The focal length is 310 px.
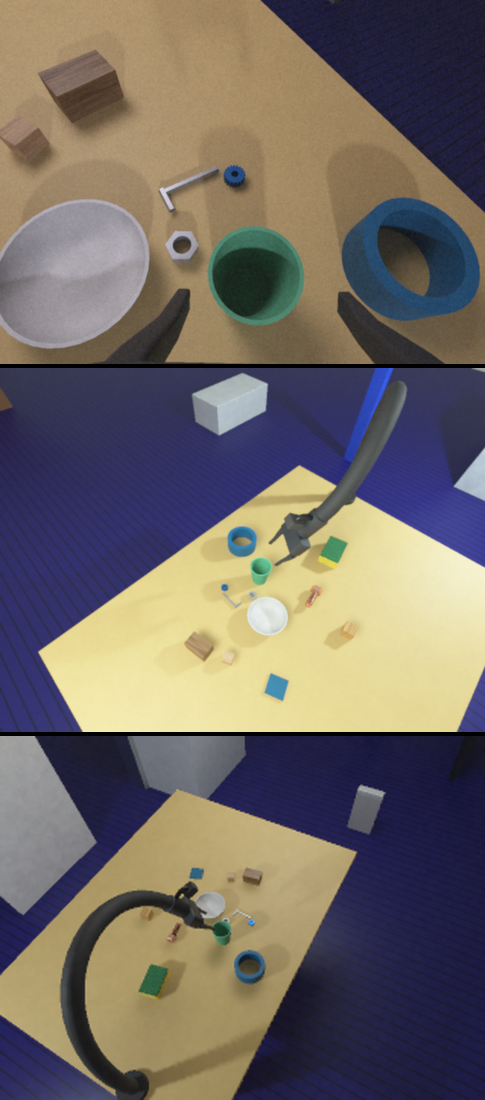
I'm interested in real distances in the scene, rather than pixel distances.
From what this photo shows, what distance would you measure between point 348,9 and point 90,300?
1814 mm

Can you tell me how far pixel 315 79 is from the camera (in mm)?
424

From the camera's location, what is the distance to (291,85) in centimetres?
41.3

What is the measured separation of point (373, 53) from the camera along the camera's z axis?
4.765 ft

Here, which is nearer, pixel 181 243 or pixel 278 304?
pixel 278 304

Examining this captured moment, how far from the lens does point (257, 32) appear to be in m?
0.462

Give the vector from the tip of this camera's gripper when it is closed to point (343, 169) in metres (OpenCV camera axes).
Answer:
(0.106, -0.069, 0.216)

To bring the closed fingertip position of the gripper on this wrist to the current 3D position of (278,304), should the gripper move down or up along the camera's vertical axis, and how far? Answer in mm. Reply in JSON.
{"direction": "down", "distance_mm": 37}

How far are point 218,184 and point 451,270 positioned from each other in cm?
23.0

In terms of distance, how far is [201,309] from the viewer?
0.266m

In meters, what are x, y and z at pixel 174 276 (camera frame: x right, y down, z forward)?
(-0.061, 0.084, 0.277)

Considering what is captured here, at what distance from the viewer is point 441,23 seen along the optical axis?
164.0 cm

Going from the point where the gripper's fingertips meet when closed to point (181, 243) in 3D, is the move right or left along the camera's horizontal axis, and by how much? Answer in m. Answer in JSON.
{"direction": "left", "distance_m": 0.067}

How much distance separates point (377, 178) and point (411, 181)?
0.137 feet

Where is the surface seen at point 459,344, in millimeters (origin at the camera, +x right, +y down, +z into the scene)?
(192, 143, 274)

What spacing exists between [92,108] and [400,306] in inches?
14.33

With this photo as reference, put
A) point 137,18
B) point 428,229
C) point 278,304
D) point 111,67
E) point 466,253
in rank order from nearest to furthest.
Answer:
point 278,304, point 466,253, point 428,229, point 111,67, point 137,18

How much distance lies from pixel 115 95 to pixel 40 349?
261mm

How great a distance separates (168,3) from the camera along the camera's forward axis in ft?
1.551

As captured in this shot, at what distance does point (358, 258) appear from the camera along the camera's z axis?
266 mm

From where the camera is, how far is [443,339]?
27.4 cm

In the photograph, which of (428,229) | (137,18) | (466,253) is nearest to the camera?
(466,253)

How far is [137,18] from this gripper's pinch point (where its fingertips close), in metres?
0.454

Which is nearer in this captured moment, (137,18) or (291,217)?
(291,217)

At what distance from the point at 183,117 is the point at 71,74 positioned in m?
0.124

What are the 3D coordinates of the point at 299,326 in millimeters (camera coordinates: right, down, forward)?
(49, 125, 267)

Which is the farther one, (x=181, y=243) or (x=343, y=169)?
(x=343, y=169)
